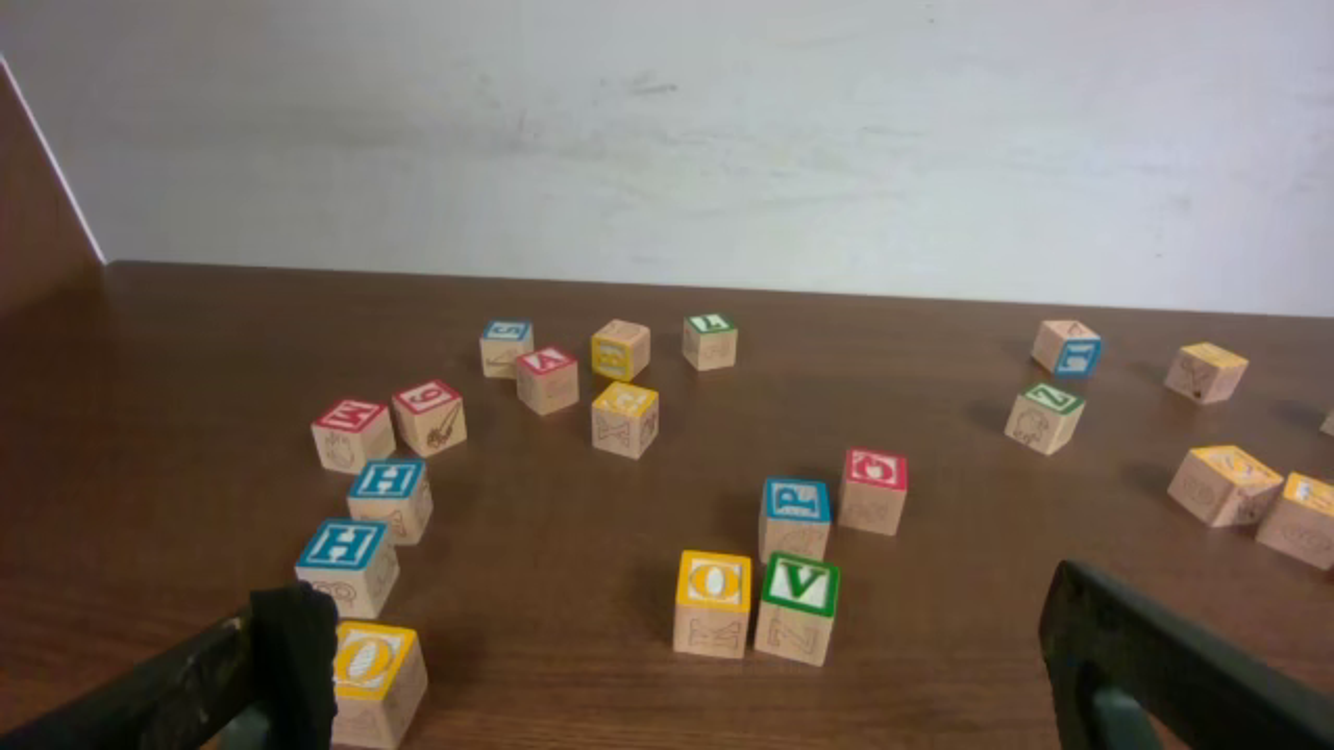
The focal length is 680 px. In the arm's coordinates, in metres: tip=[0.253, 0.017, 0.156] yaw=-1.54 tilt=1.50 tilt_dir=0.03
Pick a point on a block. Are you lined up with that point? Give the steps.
Block: at (711, 632)
Where the gripper would land if it went straight down: below the image
Offset right in the image ≈ 0.025 m
Offset up in the image ≈ 0.121 m
Image right, in the arm's axes = (cos(yaw), sin(yaw)) = (cos(-1.54), sin(-1.54)) = (0.031, -1.000)
Image up, in the arm's axes = (-sin(yaw), cos(yaw)) = (1.000, 0.031)
Move = offset right × image right + offset up × image up = 0.025 × (0.031, -1.000) + 0.121 × (1.000, 0.031) = (0.122, -0.021) m
New position = tip + move = (0.253, 0.017) + (0.122, -0.021) = (0.375, -0.004) m
Length of the move = √(0.122² + (-0.021)²) = 0.124 m
Lined up (within 0.02 m)? 0.124 ≥ 0.02, so no
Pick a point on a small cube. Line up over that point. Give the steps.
Small cube: at (349, 561)
Where the gripper would land if it went straight down: below the image
Offset right in the image ≈ -0.127 m
Offset up in the image ≈ 0.139 m
Image right, in the arm's axes = (cos(yaw), sin(yaw)) = (cos(-1.54), sin(-1.54)) = (0.031, -1.000)
Image up, in the arm's axes = (-sin(yaw), cos(yaw)) = (1.000, 0.031)
Move = offset right × image right + offset up × image up = -0.127 × (0.031, -1.000) + 0.139 × (1.000, 0.031) = (0.135, 0.131) m
New position = tip + move = (0.253, 0.017) + (0.135, 0.131) = (0.388, 0.148) m
Length of the move = √(0.135² + 0.131²) = 0.188 m
Lined up already (within 0.02 m)? 0.188 ≥ 0.02, so no
